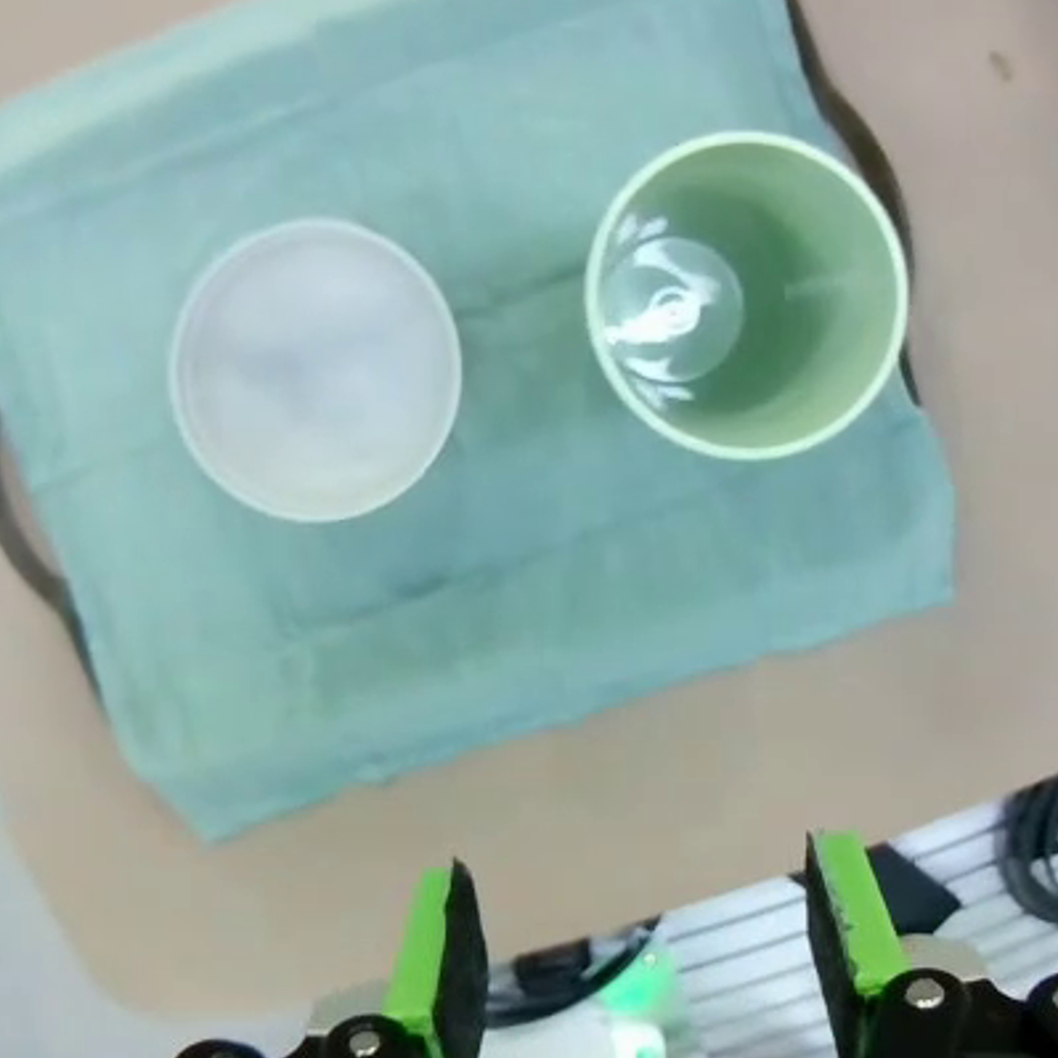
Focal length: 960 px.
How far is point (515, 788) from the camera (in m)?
0.455
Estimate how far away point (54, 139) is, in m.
0.338
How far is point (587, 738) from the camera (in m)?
0.455
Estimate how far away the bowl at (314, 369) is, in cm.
39.3
